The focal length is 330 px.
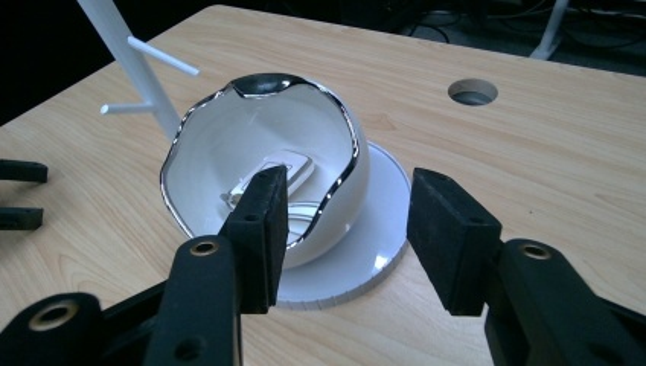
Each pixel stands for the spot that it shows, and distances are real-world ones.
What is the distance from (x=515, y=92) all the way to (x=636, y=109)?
99mm

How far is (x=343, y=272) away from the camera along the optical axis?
23.0 cm

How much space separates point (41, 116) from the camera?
473 mm

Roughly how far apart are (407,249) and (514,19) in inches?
73.98

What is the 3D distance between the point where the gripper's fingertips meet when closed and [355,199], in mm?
87

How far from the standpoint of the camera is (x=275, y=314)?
232 millimetres

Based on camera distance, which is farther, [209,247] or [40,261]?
[40,261]

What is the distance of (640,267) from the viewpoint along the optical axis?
0.215m

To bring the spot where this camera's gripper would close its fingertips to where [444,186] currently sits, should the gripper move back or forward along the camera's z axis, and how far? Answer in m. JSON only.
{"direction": "back", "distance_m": 0.020}

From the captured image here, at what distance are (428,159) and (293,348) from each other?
7.68 inches

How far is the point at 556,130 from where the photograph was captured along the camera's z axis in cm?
30.1

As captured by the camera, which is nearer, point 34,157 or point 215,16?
point 34,157

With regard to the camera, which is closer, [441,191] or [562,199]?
[441,191]

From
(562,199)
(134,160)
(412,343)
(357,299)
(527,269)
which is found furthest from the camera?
(134,160)

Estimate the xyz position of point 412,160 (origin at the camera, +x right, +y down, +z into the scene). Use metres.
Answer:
(0.082, -0.020, 0.304)

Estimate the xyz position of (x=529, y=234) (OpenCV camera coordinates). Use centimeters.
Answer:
(15.2, 3.8, 24.1)

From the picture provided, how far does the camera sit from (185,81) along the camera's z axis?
0.470m

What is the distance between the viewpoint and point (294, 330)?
22.4 centimetres

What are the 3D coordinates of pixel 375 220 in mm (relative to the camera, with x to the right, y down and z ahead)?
(40, 29, 253)

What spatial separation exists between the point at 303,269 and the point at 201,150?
0.115 meters

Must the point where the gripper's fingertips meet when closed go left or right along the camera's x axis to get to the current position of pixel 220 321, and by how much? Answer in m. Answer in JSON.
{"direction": "left", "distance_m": 0.025}

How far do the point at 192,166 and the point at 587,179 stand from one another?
30.7 centimetres

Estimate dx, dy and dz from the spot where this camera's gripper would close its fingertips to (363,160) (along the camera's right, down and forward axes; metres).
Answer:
(0.016, -0.020, 0.086)

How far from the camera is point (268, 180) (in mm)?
98

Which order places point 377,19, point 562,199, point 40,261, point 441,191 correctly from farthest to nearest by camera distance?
1. point 377,19
2. point 40,261
3. point 562,199
4. point 441,191

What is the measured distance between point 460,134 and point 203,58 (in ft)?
1.300

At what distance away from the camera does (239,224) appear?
0.244 ft
